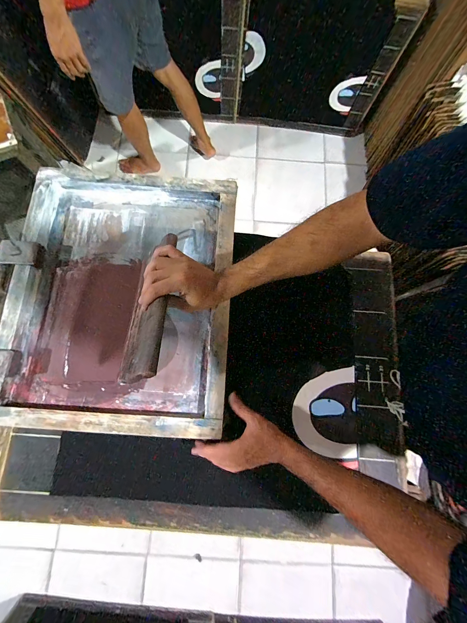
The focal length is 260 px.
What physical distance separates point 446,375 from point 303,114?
159.5 centimetres

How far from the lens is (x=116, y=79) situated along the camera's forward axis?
95.8 cm

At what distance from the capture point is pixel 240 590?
1.16m

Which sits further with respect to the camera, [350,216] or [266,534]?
[266,534]

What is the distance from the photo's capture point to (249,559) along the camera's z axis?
1.20m

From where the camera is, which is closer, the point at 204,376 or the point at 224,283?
the point at 224,283

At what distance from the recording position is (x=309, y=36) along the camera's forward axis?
3.850ft

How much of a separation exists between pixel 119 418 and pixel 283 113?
1.76 m

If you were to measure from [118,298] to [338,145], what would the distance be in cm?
165.8

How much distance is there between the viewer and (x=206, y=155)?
1488 millimetres

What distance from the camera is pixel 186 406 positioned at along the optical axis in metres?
0.55

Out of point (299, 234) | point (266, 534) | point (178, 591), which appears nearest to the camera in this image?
point (299, 234)

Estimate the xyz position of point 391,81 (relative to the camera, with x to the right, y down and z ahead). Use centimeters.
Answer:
(77.6, -114.6, 130.7)

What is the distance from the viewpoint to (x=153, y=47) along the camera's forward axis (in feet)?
3.04

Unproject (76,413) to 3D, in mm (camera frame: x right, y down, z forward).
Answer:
(-307, 194, 500)

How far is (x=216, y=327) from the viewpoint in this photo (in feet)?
1.82

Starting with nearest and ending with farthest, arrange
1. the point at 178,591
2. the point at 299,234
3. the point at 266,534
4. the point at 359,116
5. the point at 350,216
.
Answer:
1. the point at 350,216
2. the point at 299,234
3. the point at 266,534
4. the point at 178,591
5. the point at 359,116

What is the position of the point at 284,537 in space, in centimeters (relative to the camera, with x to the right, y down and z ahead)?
(9.3, 42.7, 52.0)

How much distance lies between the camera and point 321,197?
5.021ft

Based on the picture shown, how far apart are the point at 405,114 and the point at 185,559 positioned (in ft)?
7.85

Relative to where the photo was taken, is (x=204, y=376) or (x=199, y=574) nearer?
(x=204, y=376)

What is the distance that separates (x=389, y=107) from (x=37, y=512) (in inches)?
83.04

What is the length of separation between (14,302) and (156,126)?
1493 mm
